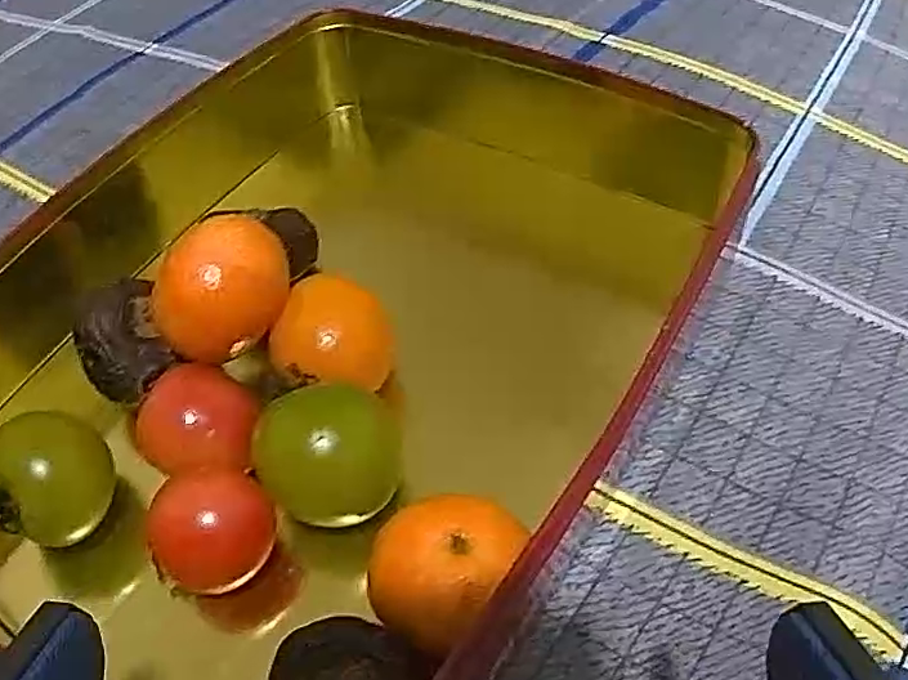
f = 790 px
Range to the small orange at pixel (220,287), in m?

0.191m

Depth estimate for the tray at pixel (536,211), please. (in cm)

27.0cm

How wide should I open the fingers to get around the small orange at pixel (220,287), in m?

0.039m

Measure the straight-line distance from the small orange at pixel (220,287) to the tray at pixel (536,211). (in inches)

4.9in

